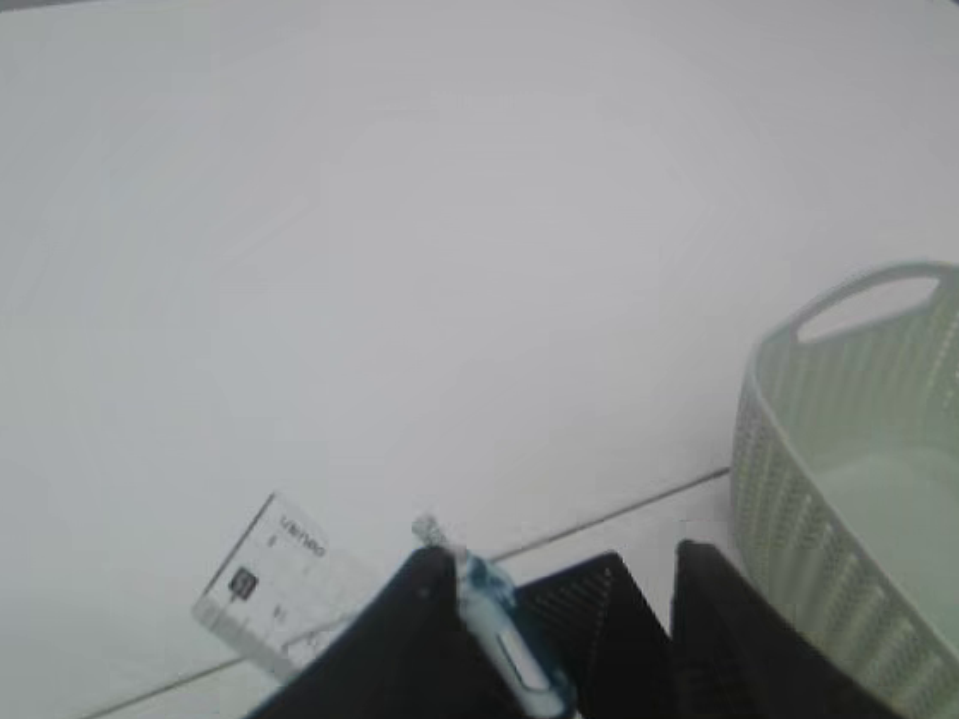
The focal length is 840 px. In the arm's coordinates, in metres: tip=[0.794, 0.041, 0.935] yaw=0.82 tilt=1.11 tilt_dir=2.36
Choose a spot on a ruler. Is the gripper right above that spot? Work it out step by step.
Ruler: at (275, 582)
Spot straight below the gripper: below the image
Gap right in the image ≈ -0.055 m
Gap up in the image ≈ 0.027 m
Image right, in the arm's axes = (cos(yaw), sin(yaw)) = (cos(0.82), sin(0.82)) = (0.682, 0.731)
Image up, in the arm's axes = (-sin(yaw), cos(yaw)) = (-0.731, 0.682)
Move = gap right × image right + gap up × image up = -0.055 × (0.682, 0.731) + 0.027 × (-0.731, 0.682) = (-0.057, -0.022) m
New position = tip + move = (0.794, 0.041) + (-0.057, -0.022) = (0.737, 0.019) m
Length of the move = √((-0.057)² + (-0.022)²) = 0.061 m
Lined up (within 0.02 m)? 0.061 ≥ 0.02, so no
